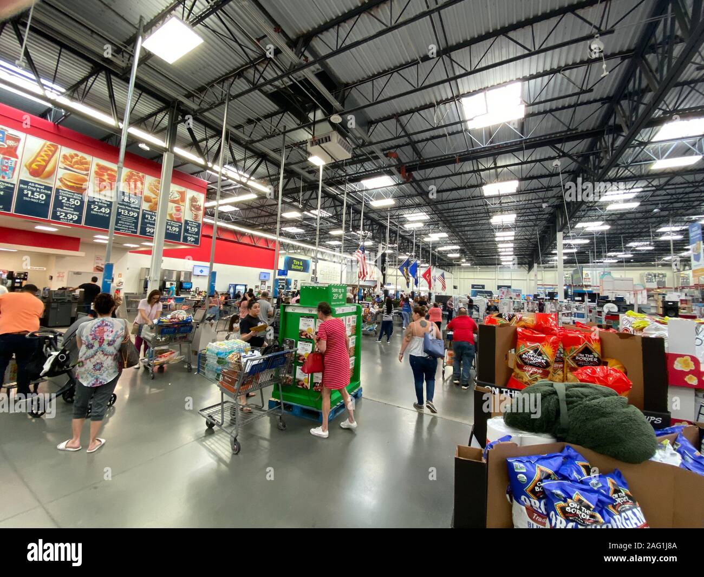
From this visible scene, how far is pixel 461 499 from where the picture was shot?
1.42 m

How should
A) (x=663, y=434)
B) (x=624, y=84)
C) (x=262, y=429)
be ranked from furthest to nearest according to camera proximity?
1. (x=624, y=84)
2. (x=262, y=429)
3. (x=663, y=434)

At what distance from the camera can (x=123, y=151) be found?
4.03 metres

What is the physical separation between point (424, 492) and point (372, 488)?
18.3 inches

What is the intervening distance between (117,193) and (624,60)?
9.67m

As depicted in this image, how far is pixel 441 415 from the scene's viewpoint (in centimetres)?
415

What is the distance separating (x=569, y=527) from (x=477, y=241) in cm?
2393

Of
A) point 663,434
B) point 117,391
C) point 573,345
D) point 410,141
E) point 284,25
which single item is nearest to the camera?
point 663,434

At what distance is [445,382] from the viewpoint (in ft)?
19.2

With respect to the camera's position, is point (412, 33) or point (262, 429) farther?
point (412, 33)

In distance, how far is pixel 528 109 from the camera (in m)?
7.12

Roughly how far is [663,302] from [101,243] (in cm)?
1928

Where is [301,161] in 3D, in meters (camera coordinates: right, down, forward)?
(-1.97, -4.99, 10.51)

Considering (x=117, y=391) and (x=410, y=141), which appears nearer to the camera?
(x=117, y=391)

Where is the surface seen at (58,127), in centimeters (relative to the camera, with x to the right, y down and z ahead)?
(-784, -430, 716)

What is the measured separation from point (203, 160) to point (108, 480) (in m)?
8.97

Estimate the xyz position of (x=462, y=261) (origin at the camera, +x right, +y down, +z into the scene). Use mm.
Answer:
(13414, -3214, 32438)

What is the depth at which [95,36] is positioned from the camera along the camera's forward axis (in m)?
5.65

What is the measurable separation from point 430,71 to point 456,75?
58 centimetres

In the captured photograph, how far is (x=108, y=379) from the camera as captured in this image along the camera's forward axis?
9.05 ft

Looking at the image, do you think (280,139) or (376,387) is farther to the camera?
(280,139)

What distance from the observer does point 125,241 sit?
10.1 meters

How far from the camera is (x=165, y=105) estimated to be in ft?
25.6
